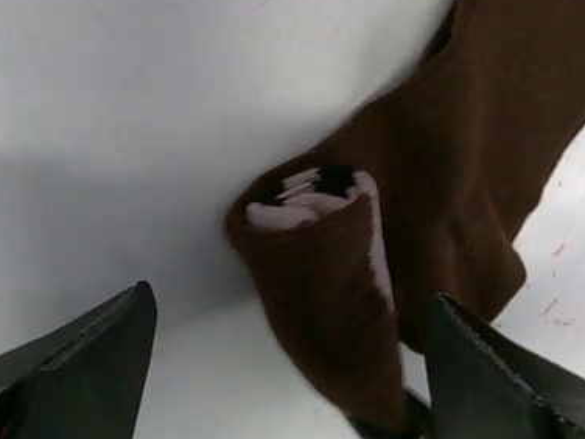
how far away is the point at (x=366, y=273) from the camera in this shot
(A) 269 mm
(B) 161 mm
(B) 161 mm
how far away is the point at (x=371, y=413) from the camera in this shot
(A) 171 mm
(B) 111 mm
(A) 171 mm
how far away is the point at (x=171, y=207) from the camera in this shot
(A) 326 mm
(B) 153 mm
(B) 153 mm
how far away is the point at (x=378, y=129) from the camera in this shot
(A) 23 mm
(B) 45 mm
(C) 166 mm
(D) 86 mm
(C) 166 mm
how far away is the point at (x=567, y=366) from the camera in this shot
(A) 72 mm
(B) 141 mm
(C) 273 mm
(C) 273 mm
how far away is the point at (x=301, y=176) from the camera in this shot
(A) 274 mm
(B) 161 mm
(B) 161 mm
